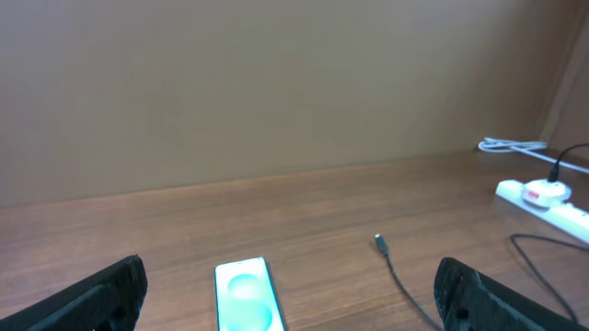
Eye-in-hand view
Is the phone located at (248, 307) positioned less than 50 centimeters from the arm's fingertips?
Yes.

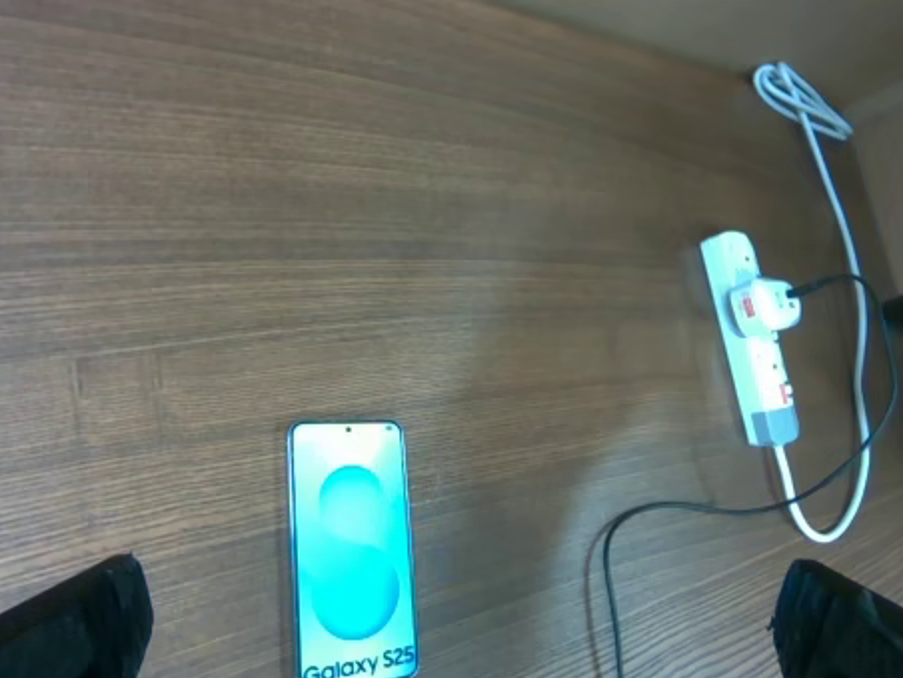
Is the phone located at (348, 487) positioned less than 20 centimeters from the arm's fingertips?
No.

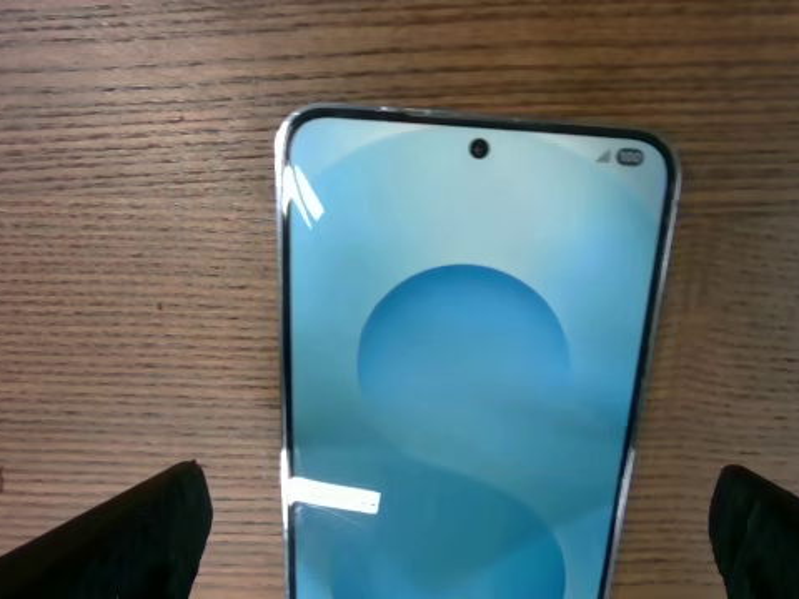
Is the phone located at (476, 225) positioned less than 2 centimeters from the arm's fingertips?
No.

